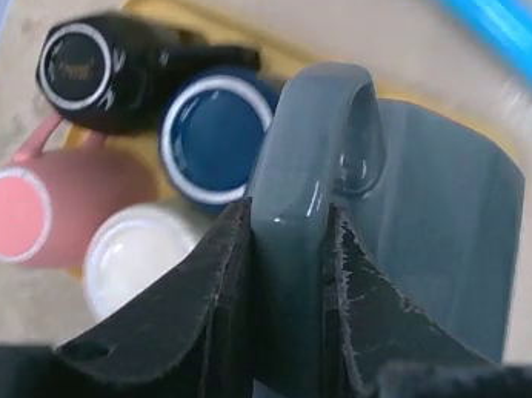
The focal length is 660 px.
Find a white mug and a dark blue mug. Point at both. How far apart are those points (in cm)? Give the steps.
White mug: at (151, 234), depth ≈ 38.0 cm
Dark blue mug: at (219, 112), depth ≈ 37.3 cm
Offset in the image plane ≈ 8.1 cm
Depth offset = 38.0 − 37.3 = 0.7 cm
Straight-line distance = √(offset in the image plane² + depth offset²) = √(8.1² + 0.7²) = 8.1 cm
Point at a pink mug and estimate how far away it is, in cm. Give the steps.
Position in the image: (46, 200)
Edges: (12, 156), (93, 236)
Span in pixels = √((93 − 12)² + (236 − 156)²) = 114 px
True span ≈ 6.8 cm
Distance from the camera = focal length × true span / span in pixels = 660 × 6.8 / 114 = 39.4 cm
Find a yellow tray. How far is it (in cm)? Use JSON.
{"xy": [196, 13], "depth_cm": 47.4}
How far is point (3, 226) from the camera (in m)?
0.387
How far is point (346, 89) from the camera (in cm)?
14.3
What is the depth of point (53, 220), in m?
0.381
